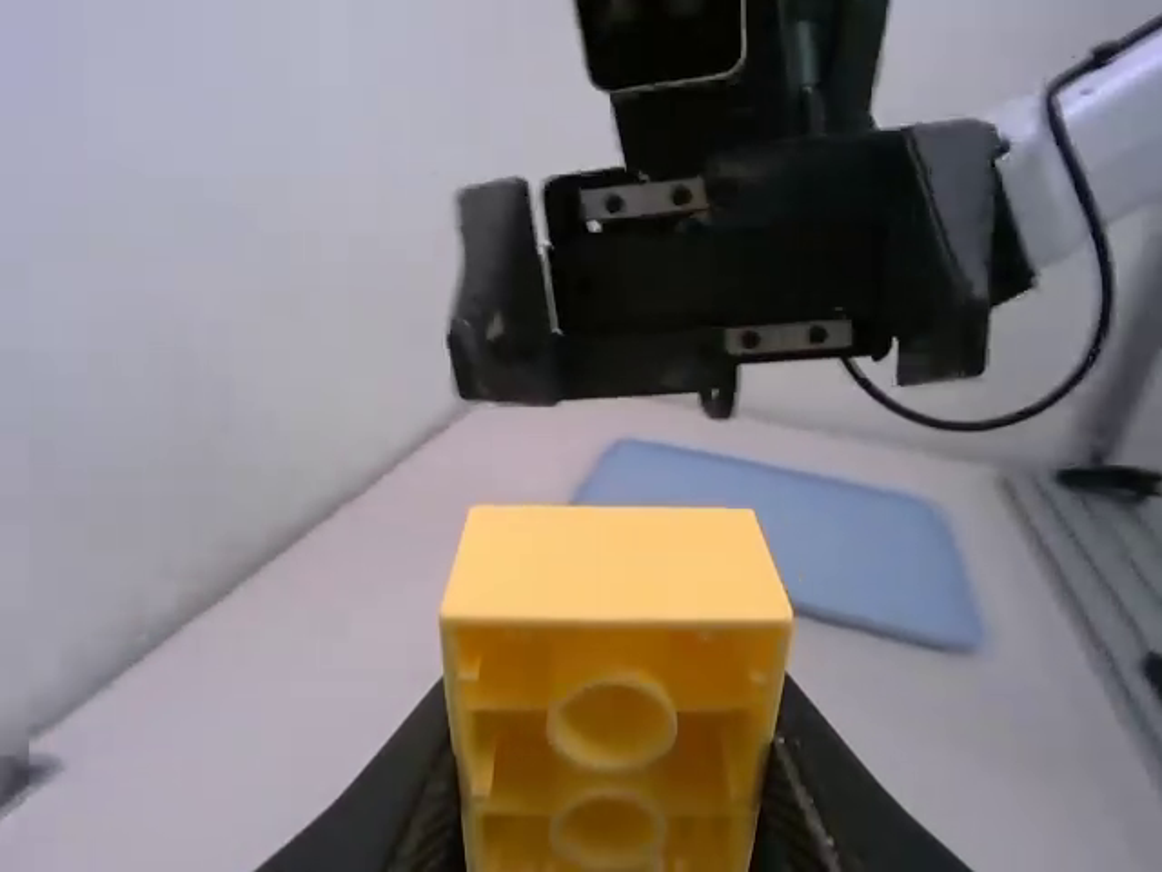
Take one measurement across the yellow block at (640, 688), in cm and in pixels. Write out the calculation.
True size: about 3.0 cm
Endpoints: (445, 688), (781, 688)
Size in the image = 781 - 445 = 336 px
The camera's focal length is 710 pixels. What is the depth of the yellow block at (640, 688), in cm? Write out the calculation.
Depth = focal length * true size / size in the image = 710 * 3.0 / 336 = 6.3 cm
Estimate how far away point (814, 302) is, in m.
0.20
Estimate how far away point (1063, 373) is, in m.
0.84
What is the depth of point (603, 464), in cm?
81.9
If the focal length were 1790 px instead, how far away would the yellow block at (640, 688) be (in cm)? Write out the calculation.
Depth = focal length * true size / size in the image = 1790 * 3.0 / 336 = 16.0 cm
